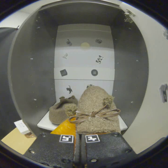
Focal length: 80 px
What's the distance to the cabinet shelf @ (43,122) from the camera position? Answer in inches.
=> 9.4 inches
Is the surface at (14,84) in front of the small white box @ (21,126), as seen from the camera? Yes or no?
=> yes
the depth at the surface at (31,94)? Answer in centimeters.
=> 22.1 centimeters
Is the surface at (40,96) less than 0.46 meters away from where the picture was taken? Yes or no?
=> yes
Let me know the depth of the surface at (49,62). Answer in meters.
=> 0.365 meters
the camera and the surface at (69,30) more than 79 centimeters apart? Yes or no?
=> no
